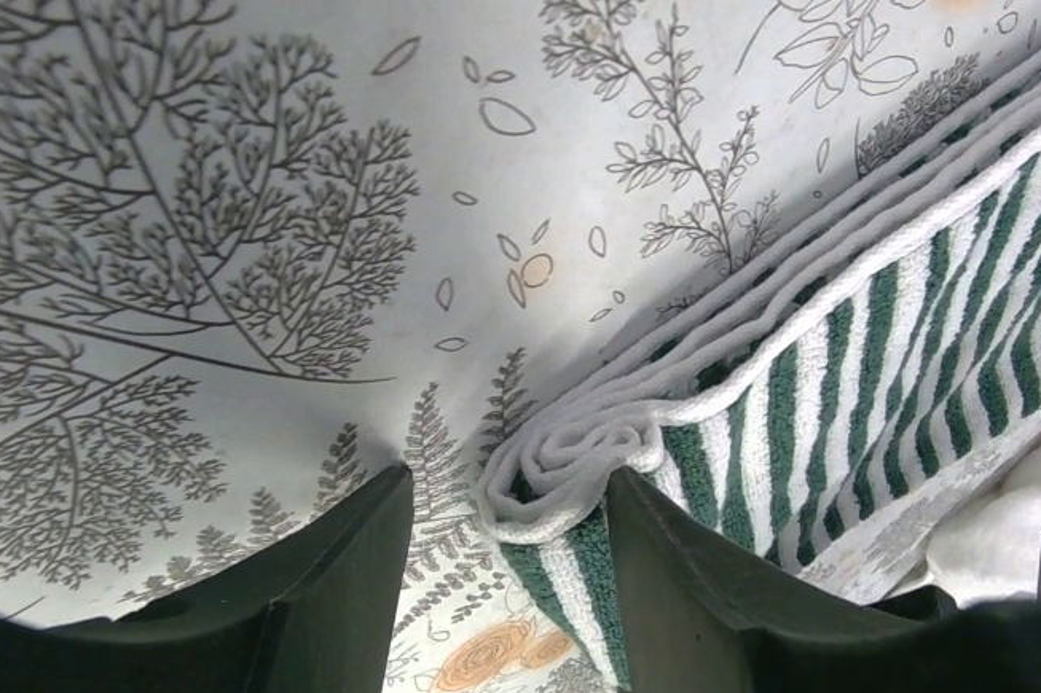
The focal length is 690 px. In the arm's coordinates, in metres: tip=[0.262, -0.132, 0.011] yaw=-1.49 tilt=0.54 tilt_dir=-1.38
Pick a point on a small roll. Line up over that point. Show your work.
Small roll: pixel (576, 454)
Going straight down, the gripper lands at: (479, 441)
Error right in the picture ≈ 0.016 m
Error up in the picture ≈ 0.001 m
Picture right, in the arm's axes = (cos(yaw), sin(yaw)) = (cos(-1.49), sin(-1.49)) = (0.081, -0.997)
Picture up, in the arm's axes = (-sin(yaw), cos(yaw)) = (0.997, 0.081)
Move = error right · picture right + error up · picture up = 0.016 · (0.081, -0.997) + 0.001 · (0.997, 0.081) = (0.002, -0.016) m
Target = tip + move = (0.262, -0.132) + (0.002, -0.016) = (0.264, -0.148) m
Distance to move = √(0.002² + (-0.016)²) = 0.016 m
Already lined up (within 0.02 m)? 0.016 < 0.02, so yes
